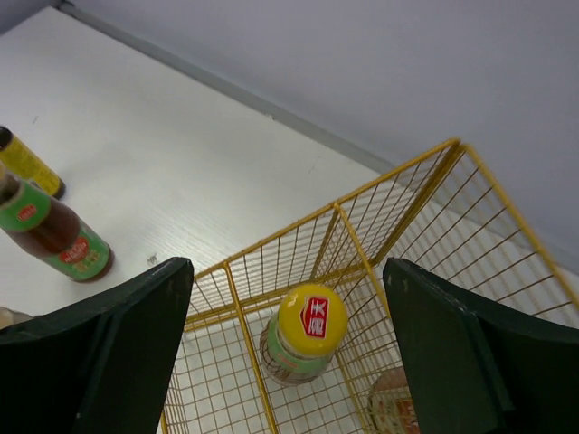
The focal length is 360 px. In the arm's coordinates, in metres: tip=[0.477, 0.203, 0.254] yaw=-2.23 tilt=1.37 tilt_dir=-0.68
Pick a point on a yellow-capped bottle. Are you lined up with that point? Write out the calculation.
Yellow-capped bottle: pixel (300, 338)
Where the gripper would land if lowered straight down: (284, 290)
Gap right in the image ≈ 0.008 m
Gap up in the image ≈ -0.024 m
Image right, in the arm's axes = (cos(yaw), sin(yaw)) = (cos(-2.23), sin(-2.23)) = (-0.612, -0.790)
Image up, in the arm's axes = (-sin(yaw), cos(yaw)) = (0.790, -0.612)
Move = gap right × image right + gap up × image up = 0.008 × (-0.612, -0.790) + (-0.024) × (0.790, -0.612) = (-0.024, 0.008) m
Goal = tip + move = (0.477, 0.203) + (-0.024, 0.008) = (0.453, 0.211) m
Distance to move = √((-0.024)² + 0.008²) = 0.025 m
Lined up (within 0.02 m)? 0.025 ≥ 0.02, so no
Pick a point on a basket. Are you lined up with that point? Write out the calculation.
Basket: pixel (498, 258)
Where the gripper would land if lowered straight down: (284, 290)
Gap right in the image ≈ 0.263 m
Gap up in the image ≈ 0.109 m
Image right, in the arm's axes = (cos(yaw), sin(yaw)) = (cos(-2.23), sin(-2.23)) = (-0.612, -0.790)
Image up, in the arm's axes = (-sin(yaw), cos(yaw)) = (0.790, -0.612)
Move = gap right × image right + gap up × image up = 0.263 × (-0.612, -0.790) + 0.109 × (0.790, -0.612) = (-0.075, -0.274) m
Goal = tip + move = (0.477, 0.203) + (-0.075, -0.274) = (0.402, -0.071) m
Distance to move = √((-0.075)² + (-0.274)²) = 0.284 m
Lined up (within 0.02 m)? 0.284 ≥ 0.02, so no
